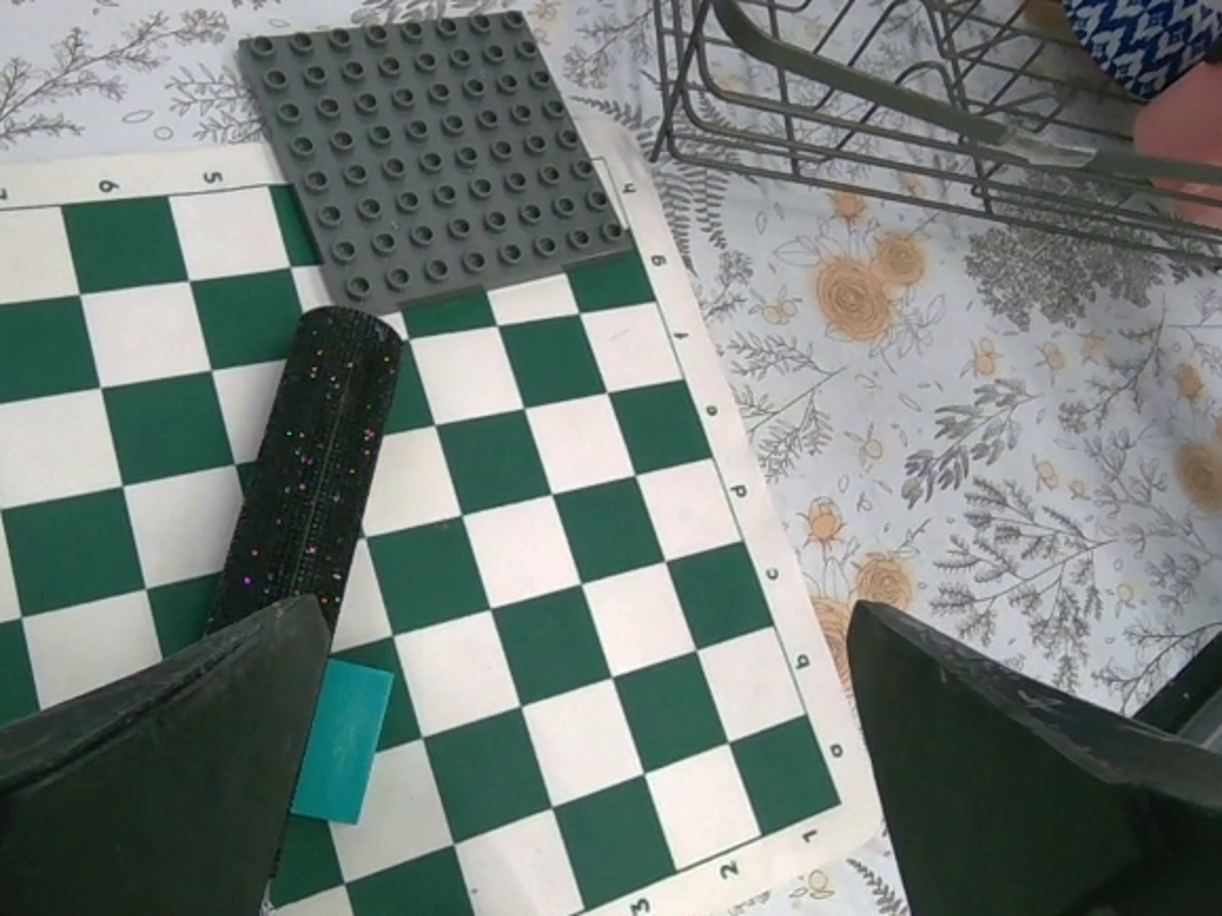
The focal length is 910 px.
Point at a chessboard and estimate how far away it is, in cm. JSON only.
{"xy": [24, 319], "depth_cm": 31.3}
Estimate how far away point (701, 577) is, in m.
0.366
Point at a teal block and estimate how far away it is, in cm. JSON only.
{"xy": [359, 687], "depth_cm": 30.0}
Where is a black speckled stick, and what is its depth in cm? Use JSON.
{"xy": [298, 530], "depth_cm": 28.6}
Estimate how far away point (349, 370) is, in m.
0.306
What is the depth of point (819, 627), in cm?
37.6
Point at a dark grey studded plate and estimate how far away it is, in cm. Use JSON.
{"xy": [433, 159], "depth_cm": 37.4}
